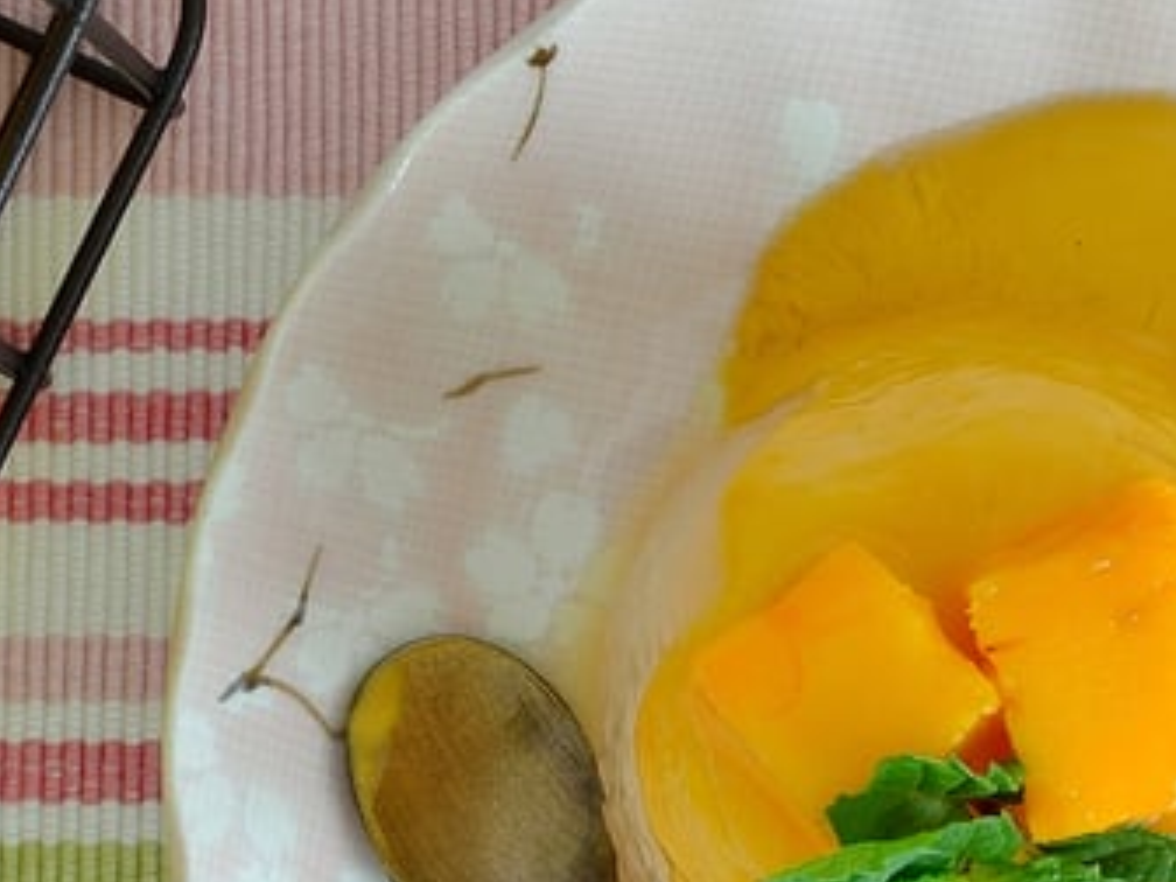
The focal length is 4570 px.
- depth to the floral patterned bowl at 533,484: 0.423 meters.
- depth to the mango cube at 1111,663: 0.383 meters.
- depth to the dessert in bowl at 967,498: 0.403 meters.
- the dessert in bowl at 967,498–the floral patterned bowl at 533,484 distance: 0.045 meters.
